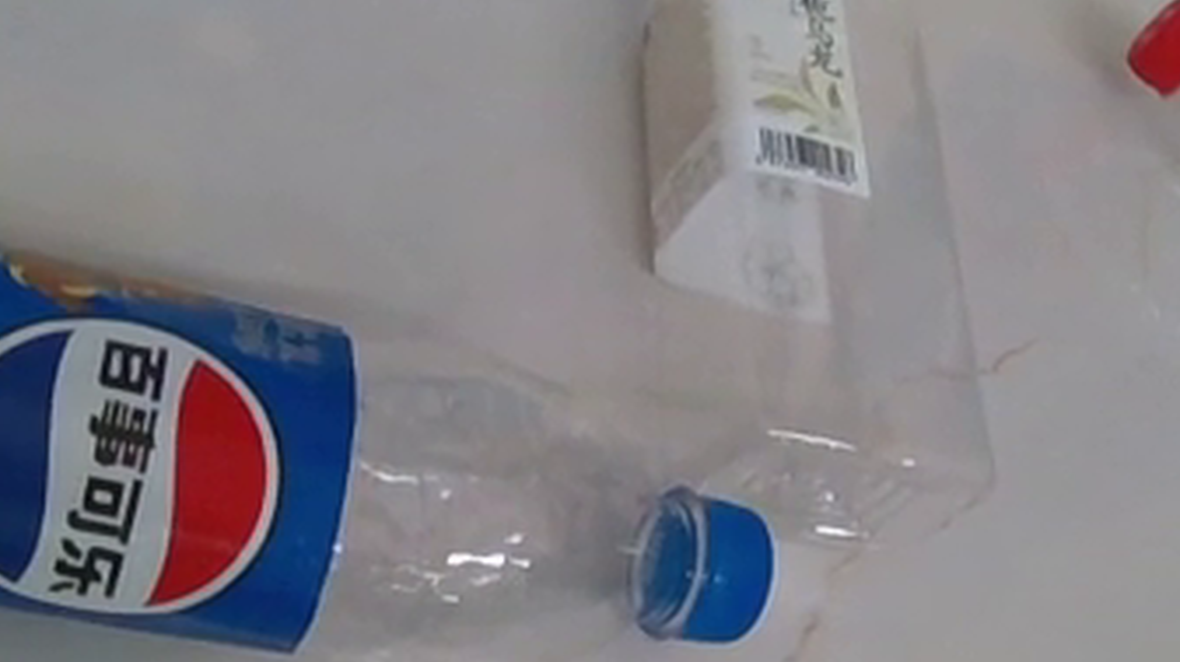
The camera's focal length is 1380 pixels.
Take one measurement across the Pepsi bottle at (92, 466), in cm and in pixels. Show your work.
Physical size ≈ 5.7 cm
Edges: (64, 616), (127, 282)
Apparent size = √((127 − 64)² + (616 − 282)²) = 340 px
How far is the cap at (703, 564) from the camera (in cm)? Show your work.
Physical size ≈ 2.8 cm
Edges: (695, 639), (711, 500)
Apparent size = √((711 − 695)² + (639 − 500)²) = 140 px
Depth = focal length × physical size ÷ apparent size = 1380 × 2.8 ÷ 140 = 27.6 cm
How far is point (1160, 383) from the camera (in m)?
0.430
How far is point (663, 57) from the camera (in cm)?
36.4
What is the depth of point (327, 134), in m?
0.330
